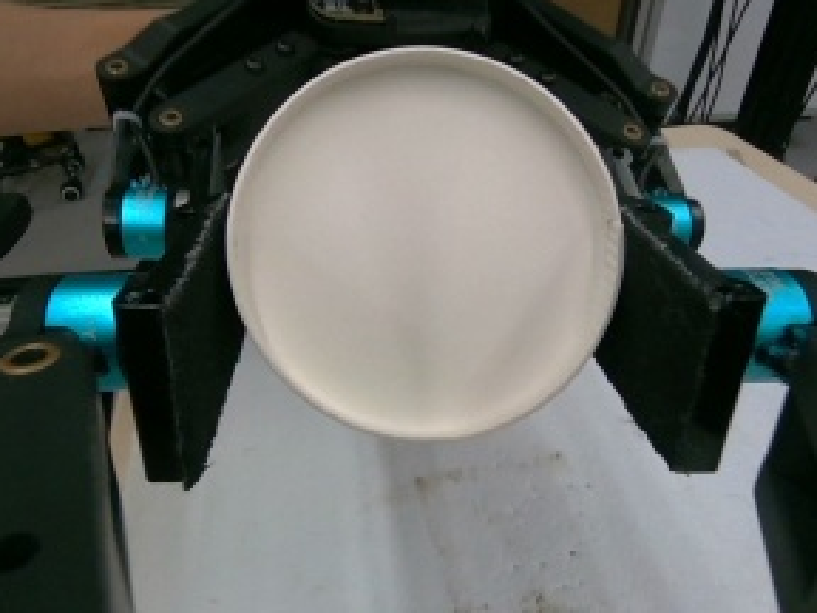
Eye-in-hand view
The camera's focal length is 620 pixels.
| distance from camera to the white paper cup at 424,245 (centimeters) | 9.0 |
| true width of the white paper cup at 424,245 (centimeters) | 5.6 |
